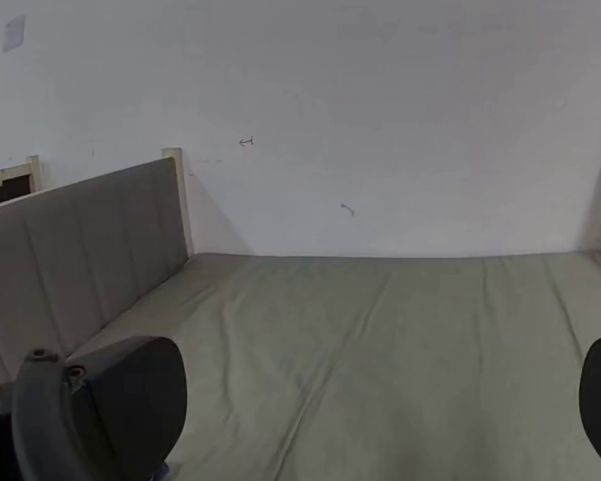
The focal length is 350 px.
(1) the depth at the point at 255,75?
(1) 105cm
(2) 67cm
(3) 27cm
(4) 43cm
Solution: 1
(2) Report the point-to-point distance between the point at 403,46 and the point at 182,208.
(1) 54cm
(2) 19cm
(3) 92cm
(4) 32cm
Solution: 3
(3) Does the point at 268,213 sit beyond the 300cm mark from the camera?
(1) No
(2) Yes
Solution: 1
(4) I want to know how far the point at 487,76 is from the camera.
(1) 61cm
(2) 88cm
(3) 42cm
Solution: 2
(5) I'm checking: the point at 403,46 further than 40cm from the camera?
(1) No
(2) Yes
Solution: 2
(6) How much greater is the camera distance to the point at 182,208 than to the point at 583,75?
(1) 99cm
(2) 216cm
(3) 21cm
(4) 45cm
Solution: 4
